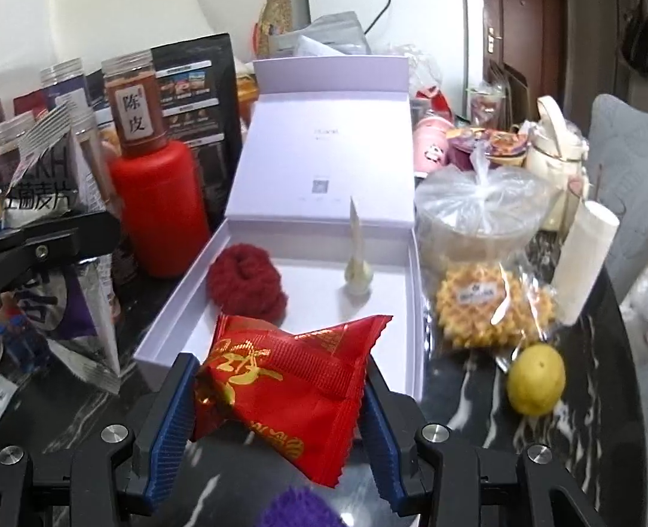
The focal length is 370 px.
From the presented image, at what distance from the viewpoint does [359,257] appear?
35.5 centimetres

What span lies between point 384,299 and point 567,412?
22.5 centimetres

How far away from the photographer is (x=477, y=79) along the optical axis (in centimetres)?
89.0

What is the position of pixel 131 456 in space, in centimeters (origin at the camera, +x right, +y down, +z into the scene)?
(-4.1, 4.3, 6.5)

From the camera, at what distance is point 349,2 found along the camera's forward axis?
0.86m

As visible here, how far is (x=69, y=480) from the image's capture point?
54 millimetres

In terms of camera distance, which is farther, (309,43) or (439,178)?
(309,43)

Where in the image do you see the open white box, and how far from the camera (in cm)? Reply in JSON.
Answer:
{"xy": [415, 286], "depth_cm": 34.2}

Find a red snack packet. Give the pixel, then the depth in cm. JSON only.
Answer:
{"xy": [283, 382], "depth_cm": 9.5}

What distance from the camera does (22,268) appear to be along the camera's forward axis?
0.301 ft

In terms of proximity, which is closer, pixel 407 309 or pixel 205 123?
pixel 407 309

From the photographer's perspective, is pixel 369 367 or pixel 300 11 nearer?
pixel 369 367

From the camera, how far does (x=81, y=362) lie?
0.13 metres

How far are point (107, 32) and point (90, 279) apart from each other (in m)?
0.54

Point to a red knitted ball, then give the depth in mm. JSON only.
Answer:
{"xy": [247, 280], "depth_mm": 345}

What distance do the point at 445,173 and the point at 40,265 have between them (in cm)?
39.9

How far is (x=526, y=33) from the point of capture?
2.72 metres

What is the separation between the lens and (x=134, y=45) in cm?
48.2

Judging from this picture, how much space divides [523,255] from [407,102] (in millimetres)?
264

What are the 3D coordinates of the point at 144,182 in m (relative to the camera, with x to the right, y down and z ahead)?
(-0.187, -0.087, 0.350)
